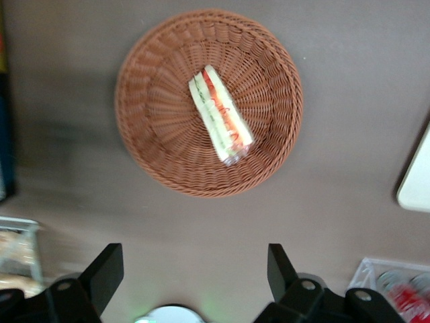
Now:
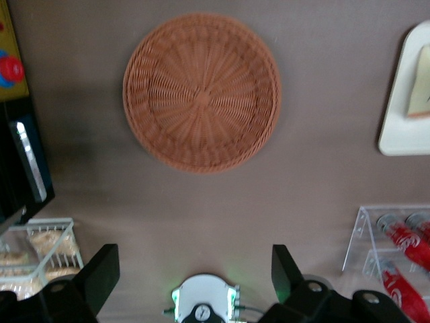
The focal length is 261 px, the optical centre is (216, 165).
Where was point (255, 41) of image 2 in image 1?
[283, 55]
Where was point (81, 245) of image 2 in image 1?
[43, 254]
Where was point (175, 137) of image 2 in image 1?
[170, 149]
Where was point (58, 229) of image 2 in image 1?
[16, 231]
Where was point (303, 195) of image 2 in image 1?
[303, 236]
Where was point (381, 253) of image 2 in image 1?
hidden
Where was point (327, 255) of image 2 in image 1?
hidden
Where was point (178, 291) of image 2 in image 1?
[143, 320]
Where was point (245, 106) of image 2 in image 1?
[257, 127]
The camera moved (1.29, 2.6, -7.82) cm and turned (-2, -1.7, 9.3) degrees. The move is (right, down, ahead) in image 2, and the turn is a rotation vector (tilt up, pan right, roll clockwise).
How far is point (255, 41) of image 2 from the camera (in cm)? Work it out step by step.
Match in image 1: (283, 55)
Lens distortion: small
Corrected for the turn = (283, 55) rotated by (2, 1.7, -9.3) degrees = (273, 33)
Disparity in x = 273 - 255 = 18 px
Pixels from centre = 273 - 216 = 57 px
Depth = (focal length · move right - pixels from centre · move ahead) / disparity = (261 · 1.29 - 57 · (-7.82)) / 18 = (336.69 - (-445.74)) / 18 = 782.43 / 18 = 43.5 cm
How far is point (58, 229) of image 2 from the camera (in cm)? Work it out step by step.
Match in image 1: (16, 231)
Lens distortion: small
Corrected for the turn = (16, 231) rotated by (2, 1.7, -9.3) degrees = (42, 250)
Disparity in y = 250 - 229 = 21 px
Pixels from centre = 250 - 165 = 85 px
Depth = (focal length · move down - pixels from centre · move ahead) / disparity = (261 · 2.6 - 85 · (-7.82)) / 21 = (678.6 - (-664.7)) / 21 = 1343.3 / 21 = 64.0 cm
